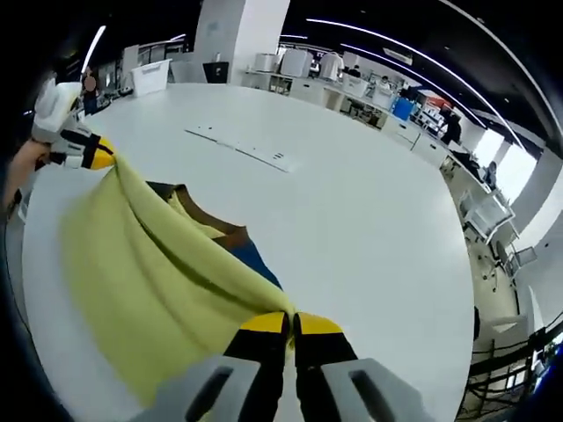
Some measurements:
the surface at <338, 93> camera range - 201 centimetres
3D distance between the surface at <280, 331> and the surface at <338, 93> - 278 centimetres
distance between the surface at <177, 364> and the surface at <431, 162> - 234 centimetres
